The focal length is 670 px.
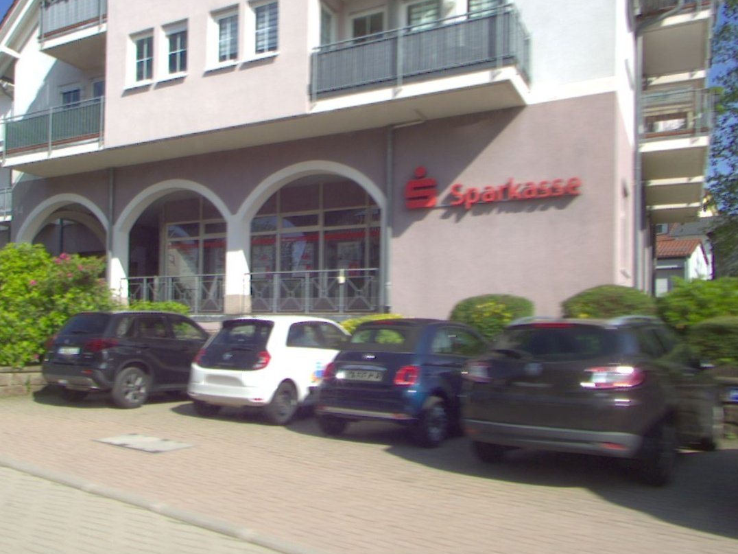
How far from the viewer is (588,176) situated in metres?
13.0

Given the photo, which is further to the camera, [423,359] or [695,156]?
[695,156]

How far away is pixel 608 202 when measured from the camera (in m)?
12.8

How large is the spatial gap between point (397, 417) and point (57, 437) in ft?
14.0

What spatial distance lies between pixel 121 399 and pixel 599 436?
295 inches

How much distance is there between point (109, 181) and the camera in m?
17.8

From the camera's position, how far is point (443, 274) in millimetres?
13921

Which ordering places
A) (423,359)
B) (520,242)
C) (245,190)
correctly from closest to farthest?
1. (423,359)
2. (520,242)
3. (245,190)

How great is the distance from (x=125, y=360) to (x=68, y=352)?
107 centimetres

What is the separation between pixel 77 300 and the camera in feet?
42.1

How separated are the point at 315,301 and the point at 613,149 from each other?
7.72 m

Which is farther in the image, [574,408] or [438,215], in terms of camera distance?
[438,215]

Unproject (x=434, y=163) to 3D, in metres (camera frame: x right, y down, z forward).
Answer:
(1.28, -2.22, 14.20)

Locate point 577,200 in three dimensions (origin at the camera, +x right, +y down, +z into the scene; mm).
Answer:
(3735, -1327, 13026)

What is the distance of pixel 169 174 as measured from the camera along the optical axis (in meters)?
16.9

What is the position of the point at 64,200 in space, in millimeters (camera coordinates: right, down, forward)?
(-8701, -2146, 18441)

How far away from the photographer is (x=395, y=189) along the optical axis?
14.5 metres

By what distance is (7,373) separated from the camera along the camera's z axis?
11.5 metres

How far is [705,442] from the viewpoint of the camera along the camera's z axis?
8.39 metres

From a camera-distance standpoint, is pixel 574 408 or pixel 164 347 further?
pixel 164 347

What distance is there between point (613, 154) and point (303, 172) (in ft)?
20.8

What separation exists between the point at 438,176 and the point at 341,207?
13.1 ft

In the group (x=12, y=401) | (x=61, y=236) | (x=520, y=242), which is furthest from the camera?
(x=61, y=236)
